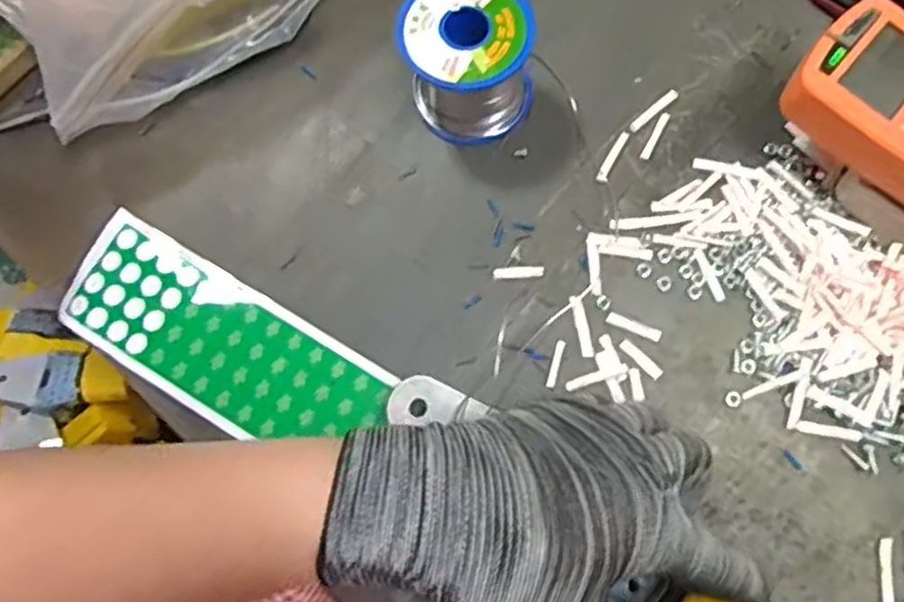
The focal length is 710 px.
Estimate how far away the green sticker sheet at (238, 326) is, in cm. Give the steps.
Endpoints: (93, 241), (380, 422)
Actual size ≈ 16.7 cm
Size in the image = √((380 - 93)² + (422 - 241)²) = 339 px
Depth = focal length · actual size / size in the image = 710 · 16.7 / 339 = 35.0 cm
